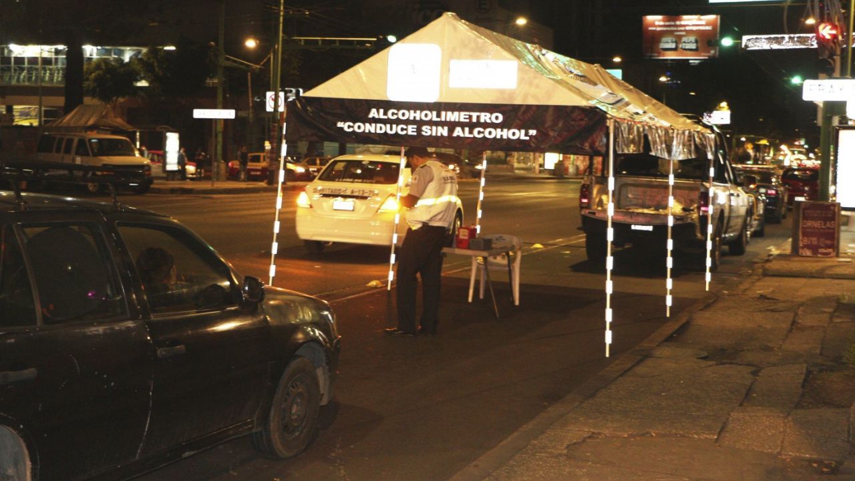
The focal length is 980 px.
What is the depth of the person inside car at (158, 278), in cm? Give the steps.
Endpoints: (150, 246), (165, 306)
Physical size: about 31.5 cm
Apparent size = sqrt((165 - 150)^2 + (306 - 246)^2) = 62 px
Distance from the camera = focal length * physical size / apparent size = 980 * 31.5 / 62 = 497.9 cm
